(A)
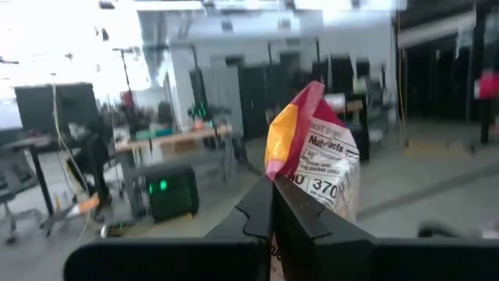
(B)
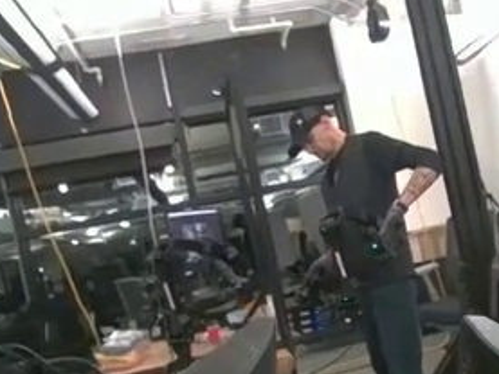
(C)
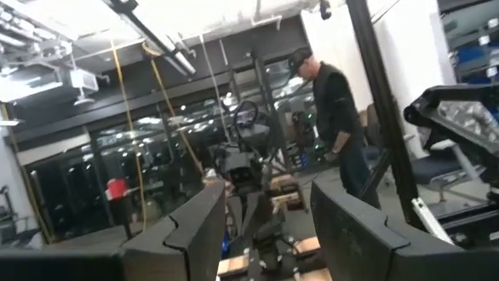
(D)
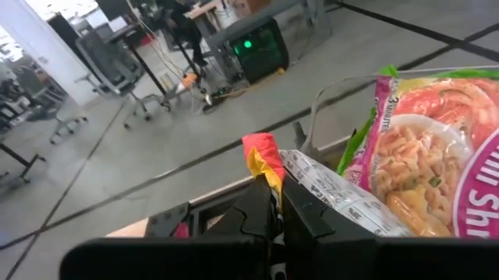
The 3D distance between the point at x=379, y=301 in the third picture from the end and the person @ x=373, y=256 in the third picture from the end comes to 17 cm.
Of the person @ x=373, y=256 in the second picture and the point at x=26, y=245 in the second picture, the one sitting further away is the point at x=26, y=245 in the second picture.
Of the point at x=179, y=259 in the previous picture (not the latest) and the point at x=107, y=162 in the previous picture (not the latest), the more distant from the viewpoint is the point at x=107, y=162 in the previous picture (not the latest).
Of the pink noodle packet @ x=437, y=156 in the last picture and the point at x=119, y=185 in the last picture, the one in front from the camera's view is the pink noodle packet @ x=437, y=156 in the last picture.
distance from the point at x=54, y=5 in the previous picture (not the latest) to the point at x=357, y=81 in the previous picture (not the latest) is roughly 425 cm
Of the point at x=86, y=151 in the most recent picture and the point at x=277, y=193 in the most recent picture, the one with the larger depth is the point at x=86, y=151 in the most recent picture.
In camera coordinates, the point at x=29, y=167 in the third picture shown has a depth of 428 cm.
